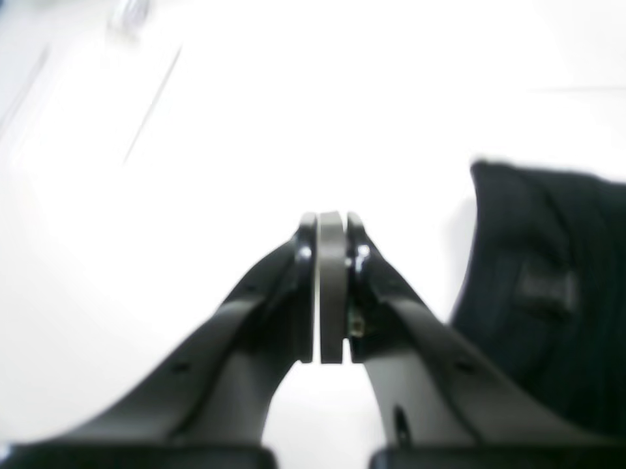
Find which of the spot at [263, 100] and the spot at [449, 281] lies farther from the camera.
the spot at [263, 100]
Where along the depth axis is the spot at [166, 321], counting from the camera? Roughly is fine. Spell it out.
thirty-three centimetres
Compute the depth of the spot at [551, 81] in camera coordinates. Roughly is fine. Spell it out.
twenty-three centimetres
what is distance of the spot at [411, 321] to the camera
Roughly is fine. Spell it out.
seven centimetres
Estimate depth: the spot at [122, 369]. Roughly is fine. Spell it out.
thirty-four centimetres
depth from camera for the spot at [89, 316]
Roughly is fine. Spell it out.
thirty-eight centimetres
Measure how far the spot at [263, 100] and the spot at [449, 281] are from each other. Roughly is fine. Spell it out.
twenty-five centimetres
